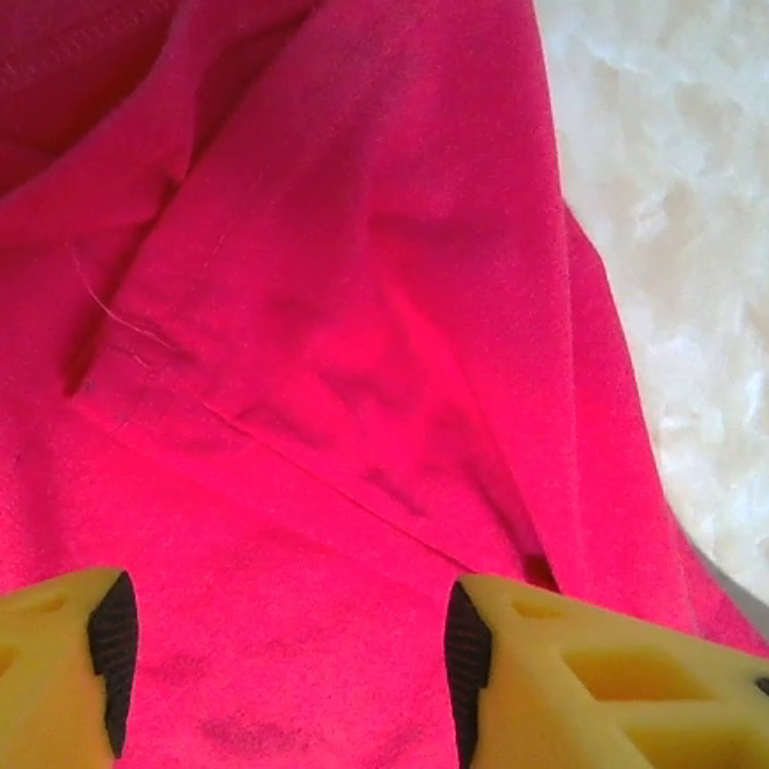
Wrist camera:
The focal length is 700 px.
Q1. How far ahead, along the approach direction, is the red cloth @ (205,292) from the gripper fingers (centimetres)? Number only.
A1. 7.4

Q2. Is the red cloth @ (205,292) rightward of where the gripper currently is? Write 1 for yes and 0 for no.
A2. 0

Q3. up or down in the cam view to aim at the red cloth @ (205,292)
A3. up

